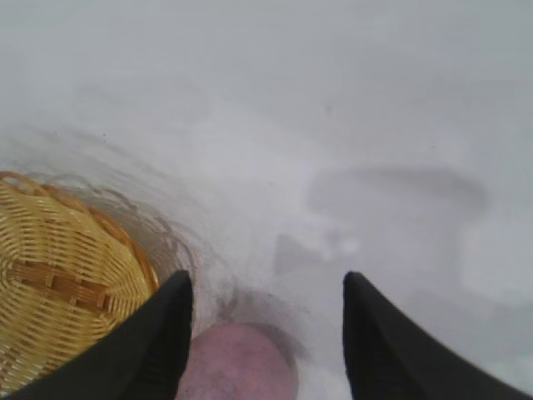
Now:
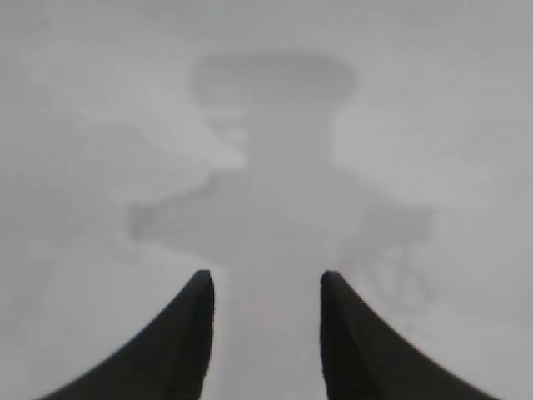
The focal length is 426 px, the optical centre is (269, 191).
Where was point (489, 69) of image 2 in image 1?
out of view
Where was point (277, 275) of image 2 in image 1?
out of view
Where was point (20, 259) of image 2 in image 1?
[273, 288]
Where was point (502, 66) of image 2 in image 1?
out of view
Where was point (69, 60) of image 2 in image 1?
[373, 104]
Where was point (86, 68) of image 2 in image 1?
[387, 114]
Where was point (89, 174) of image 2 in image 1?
[365, 216]
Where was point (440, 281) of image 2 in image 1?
out of view
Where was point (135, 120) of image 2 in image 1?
[427, 170]
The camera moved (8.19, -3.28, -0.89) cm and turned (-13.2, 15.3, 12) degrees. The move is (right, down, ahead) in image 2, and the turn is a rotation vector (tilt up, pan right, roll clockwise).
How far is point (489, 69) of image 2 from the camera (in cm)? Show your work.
Match in image 1: out of view, so can't triangulate
Estimated depth ≈ 23.2 cm
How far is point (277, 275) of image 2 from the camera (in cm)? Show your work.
Match in image 1: out of view, so can't triangulate
Estimated depth ≈ 24.0 cm
